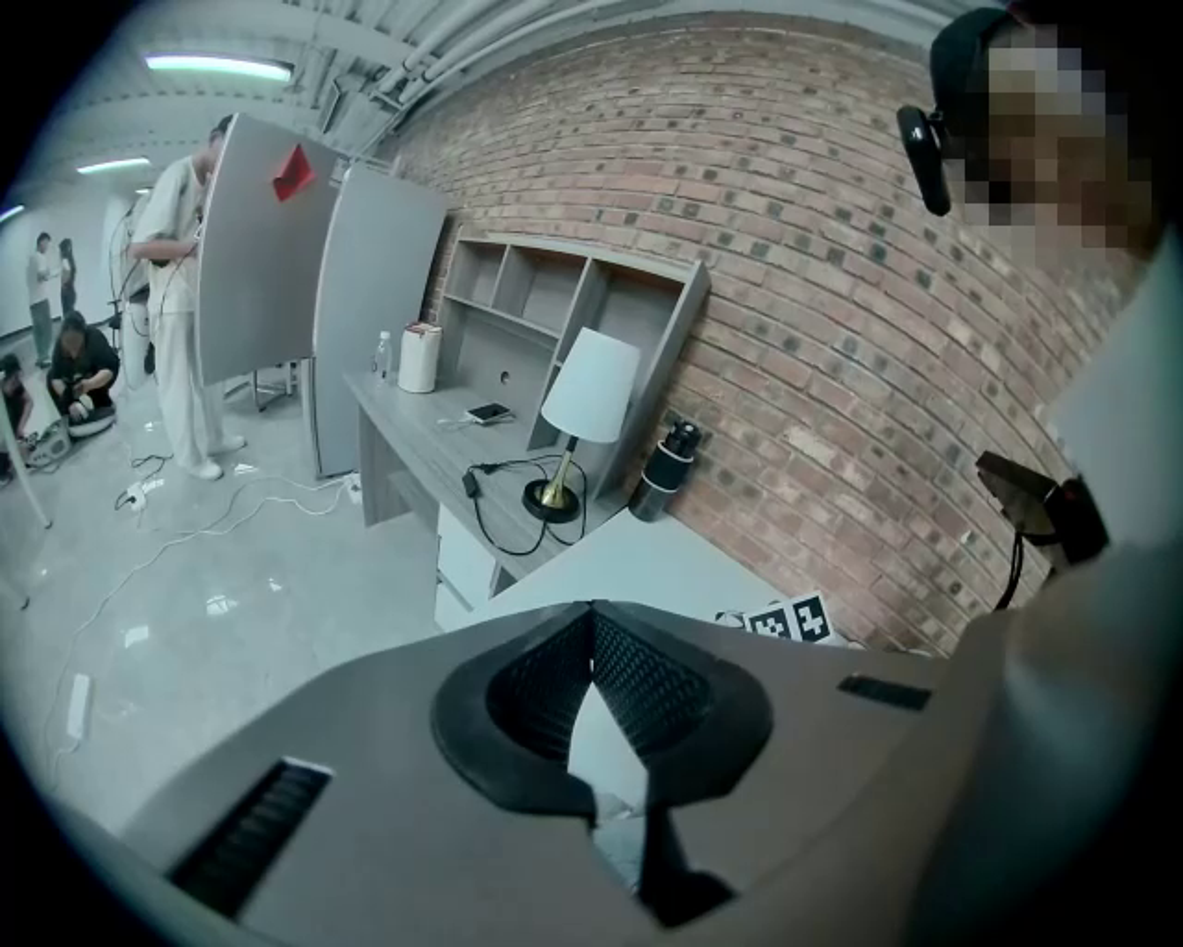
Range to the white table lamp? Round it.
46 cm
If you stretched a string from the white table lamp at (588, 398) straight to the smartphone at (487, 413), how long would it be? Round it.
53 cm
